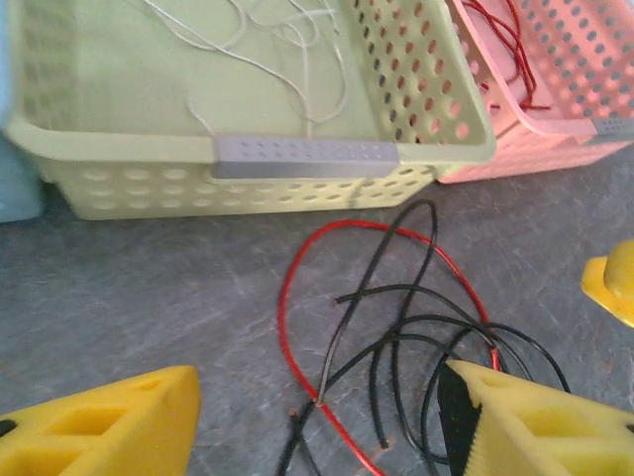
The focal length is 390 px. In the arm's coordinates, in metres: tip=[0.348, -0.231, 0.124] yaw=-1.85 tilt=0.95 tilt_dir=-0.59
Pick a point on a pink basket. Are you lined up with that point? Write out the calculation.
Pink basket: pixel (578, 42)
Going straight down, the gripper lands at: (231, 400)
Gap right in the image ≈ 0.287 m
Gap up in the image ≈ 0.309 m
Image right, in the arm's axes = (cos(yaw), sin(yaw)) = (cos(-1.85), sin(-1.85)) = (-0.276, -0.961)
Image up, in the arm's axes = (-sin(yaw), cos(yaw)) = (0.961, -0.276)
Move = gap right * image right + gap up * image up = 0.287 * (-0.276, -0.961) + 0.309 * (0.961, -0.276) = (0.218, -0.361) m
Target = tip + move = (0.348, -0.231) + (0.218, -0.361) = (0.566, -0.592) m
Length of the move = sqrt(0.218^2 + (-0.361)^2) = 0.422 m
Lined up (within 0.02 m)? 0.422 >= 0.02, so no
